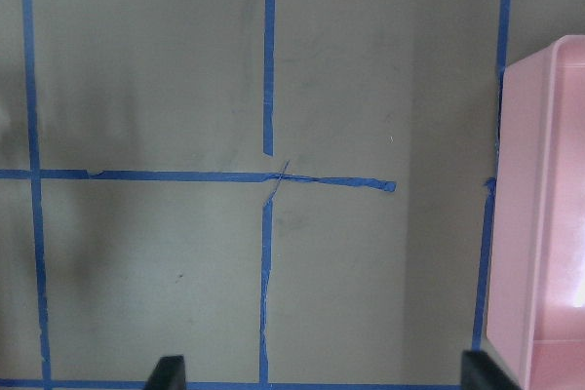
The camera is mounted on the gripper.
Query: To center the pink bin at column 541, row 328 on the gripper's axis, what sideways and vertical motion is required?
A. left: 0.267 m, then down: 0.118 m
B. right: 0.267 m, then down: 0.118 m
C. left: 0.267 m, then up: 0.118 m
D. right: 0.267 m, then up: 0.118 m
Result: B.
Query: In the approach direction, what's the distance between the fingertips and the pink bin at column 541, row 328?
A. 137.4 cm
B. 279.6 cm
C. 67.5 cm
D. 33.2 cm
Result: D.
